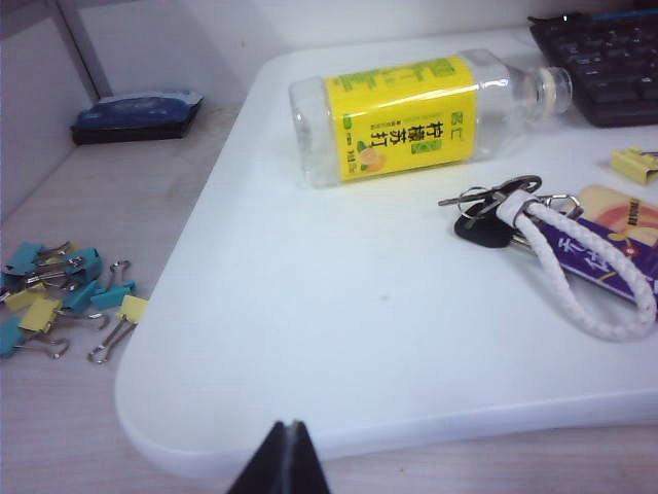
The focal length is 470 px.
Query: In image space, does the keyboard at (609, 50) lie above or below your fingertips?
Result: above
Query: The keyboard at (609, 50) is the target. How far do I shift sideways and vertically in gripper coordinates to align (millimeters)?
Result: 208 to the right; 39 up
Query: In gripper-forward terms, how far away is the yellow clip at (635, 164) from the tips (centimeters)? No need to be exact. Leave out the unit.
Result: 19
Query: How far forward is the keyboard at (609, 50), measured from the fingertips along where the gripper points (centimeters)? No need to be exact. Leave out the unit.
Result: 31
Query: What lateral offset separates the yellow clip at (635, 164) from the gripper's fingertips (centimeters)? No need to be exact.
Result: 17 to the right
